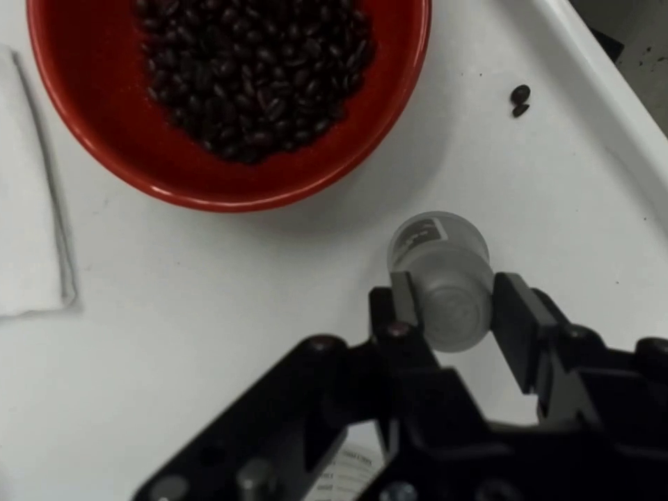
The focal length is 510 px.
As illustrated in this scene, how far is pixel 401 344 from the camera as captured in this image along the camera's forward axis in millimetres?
122

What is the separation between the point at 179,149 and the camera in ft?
0.804

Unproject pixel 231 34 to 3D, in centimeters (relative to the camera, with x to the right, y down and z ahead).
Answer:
(-4.8, -10.2, 24.5)

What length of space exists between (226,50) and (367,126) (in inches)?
3.16

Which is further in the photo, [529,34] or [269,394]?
[529,34]

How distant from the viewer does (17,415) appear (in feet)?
0.956

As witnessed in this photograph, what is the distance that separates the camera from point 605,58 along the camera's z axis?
0.727 feet

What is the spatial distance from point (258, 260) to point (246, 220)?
0.85 inches

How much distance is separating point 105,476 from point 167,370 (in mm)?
72

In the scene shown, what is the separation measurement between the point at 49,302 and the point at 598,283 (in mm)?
283

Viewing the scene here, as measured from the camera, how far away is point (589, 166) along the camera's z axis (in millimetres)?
250

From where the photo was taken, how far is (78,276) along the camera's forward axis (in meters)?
0.279

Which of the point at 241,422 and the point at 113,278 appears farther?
the point at 113,278

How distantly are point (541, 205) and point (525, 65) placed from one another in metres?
0.070

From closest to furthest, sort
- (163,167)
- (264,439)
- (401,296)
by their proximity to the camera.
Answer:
(264,439) → (401,296) → (163,167)

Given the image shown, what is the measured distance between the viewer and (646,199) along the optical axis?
0.244 metres

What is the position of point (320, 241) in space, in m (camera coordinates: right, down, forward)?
(-0.007, -0.005, 0.266)

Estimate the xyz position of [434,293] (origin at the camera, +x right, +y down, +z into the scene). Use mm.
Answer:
(33, 14, 164)

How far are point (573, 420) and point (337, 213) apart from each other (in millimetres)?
176

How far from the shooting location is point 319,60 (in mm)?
242

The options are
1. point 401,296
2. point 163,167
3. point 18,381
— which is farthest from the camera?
point 18,381

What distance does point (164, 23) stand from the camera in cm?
24.9

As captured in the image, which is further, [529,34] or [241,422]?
[529,34]
